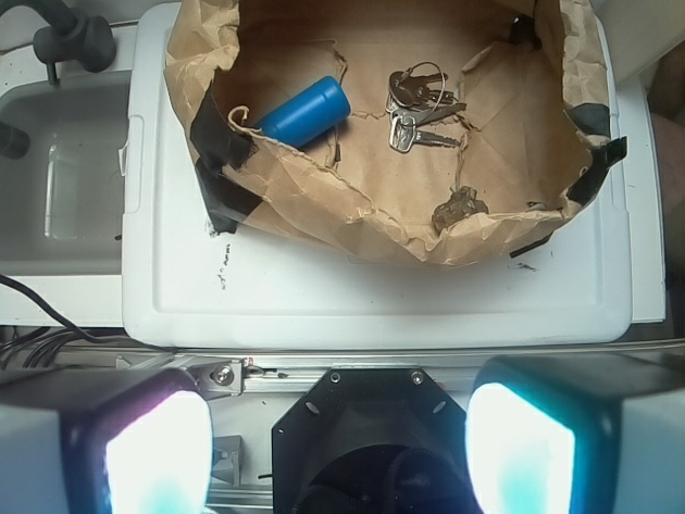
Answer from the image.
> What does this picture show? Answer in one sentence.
A view from above of a blue cylinder, a bunch of keys and a small brown lump in an open, crumpled brown paper container on a white plastic lid, with a grey sink to the left and gripper parts at the bottom.
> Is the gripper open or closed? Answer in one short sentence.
The gripper is open.
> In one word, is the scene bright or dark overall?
Bright
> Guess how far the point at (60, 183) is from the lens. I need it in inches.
14.1 in
